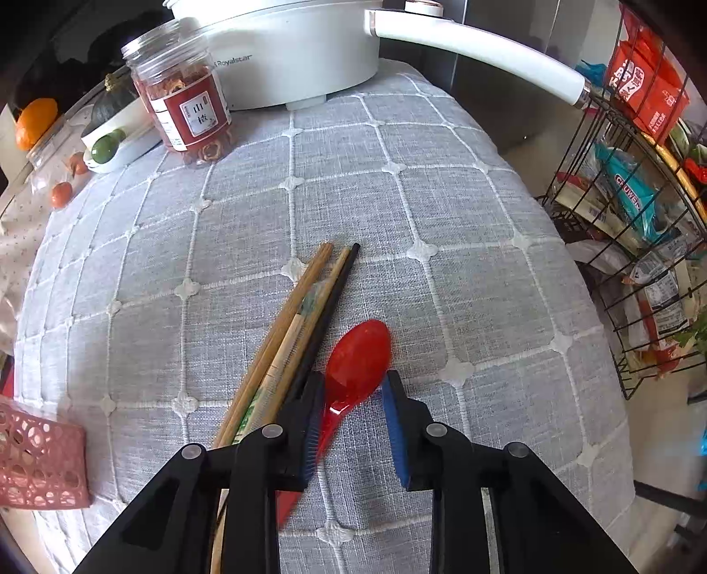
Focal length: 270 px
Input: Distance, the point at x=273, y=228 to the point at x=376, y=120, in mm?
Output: approx. 145 mm
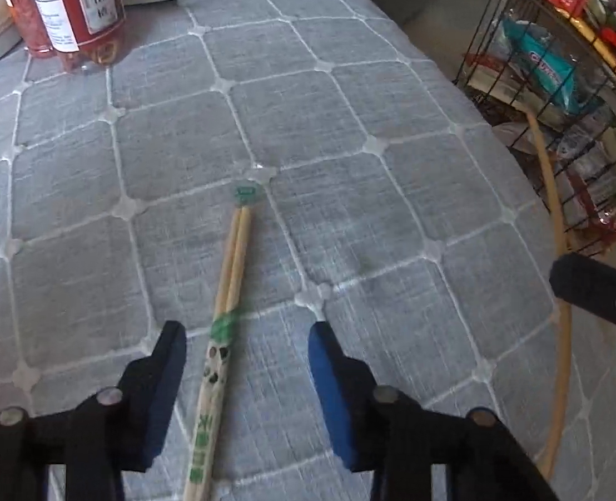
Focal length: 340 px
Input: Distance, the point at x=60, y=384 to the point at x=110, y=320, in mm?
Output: approx. 41 mm
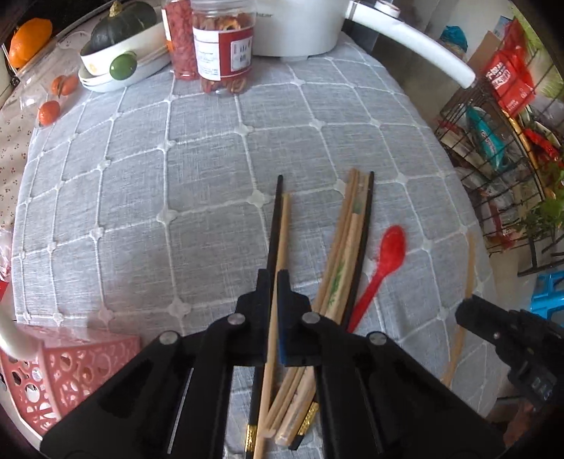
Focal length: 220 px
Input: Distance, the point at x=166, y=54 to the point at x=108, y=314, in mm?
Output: approx. 286 mm
